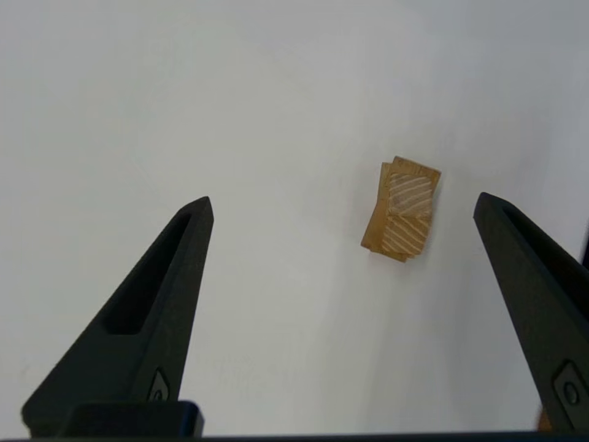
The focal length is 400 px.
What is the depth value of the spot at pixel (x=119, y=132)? 318 mm.
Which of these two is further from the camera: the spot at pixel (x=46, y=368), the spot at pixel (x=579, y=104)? The spot at pixel (x=46, y=368).
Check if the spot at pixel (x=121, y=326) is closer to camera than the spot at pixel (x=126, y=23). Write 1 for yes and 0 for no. 1
